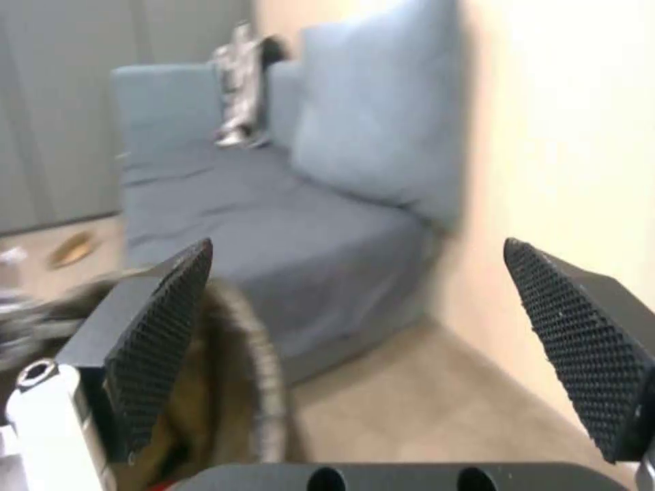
quick q: pixel 243,141 farther from cam than pixel 426,316? Write 1 for yes and 0 for no.
1

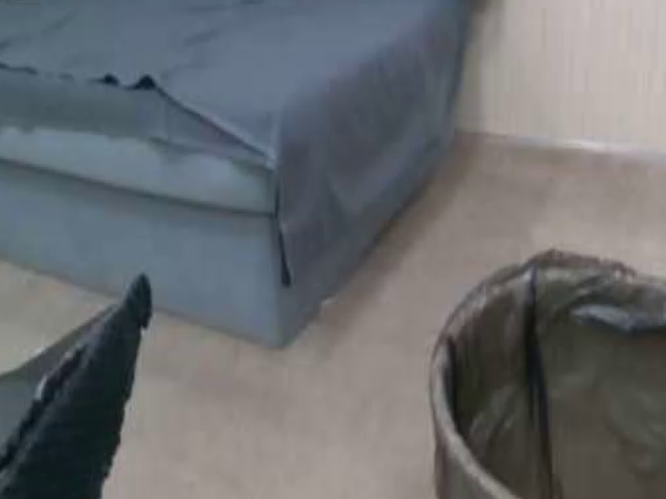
quick q: pixel 191,5 farther from cam than pixel 294,373? Write 1 for yes and 0 for no.
1

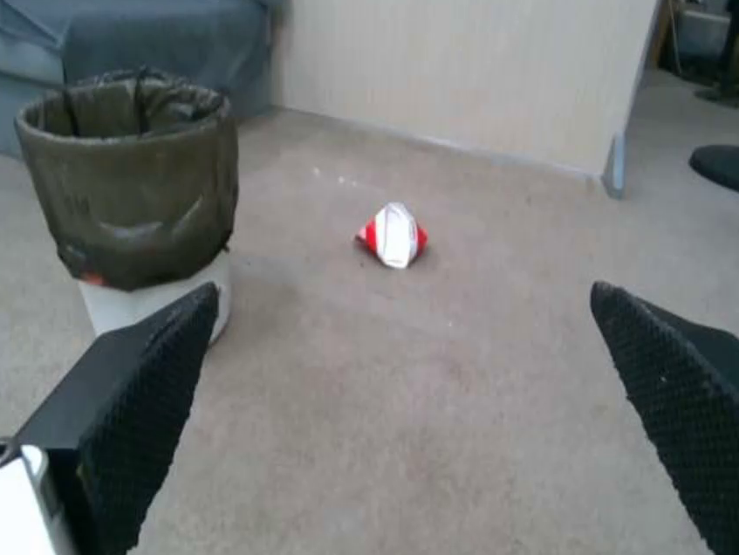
quick q: pixel 291,164 farther from cam than pixel 243,377? Write 1 for yes and 0 for no.
1

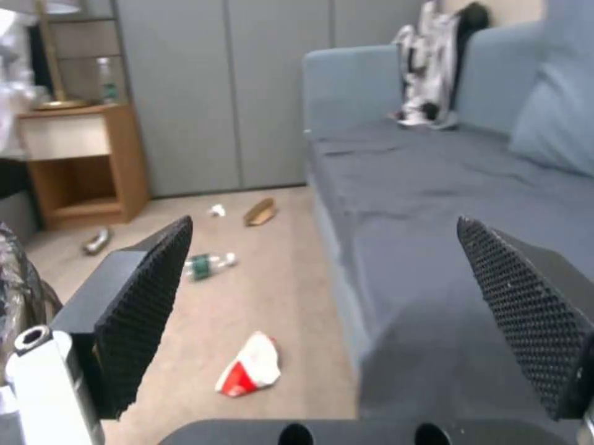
quick q: pixel 246,329 farther from cam than pixel 219,99? Write 1 for yes and 0 for no.
0

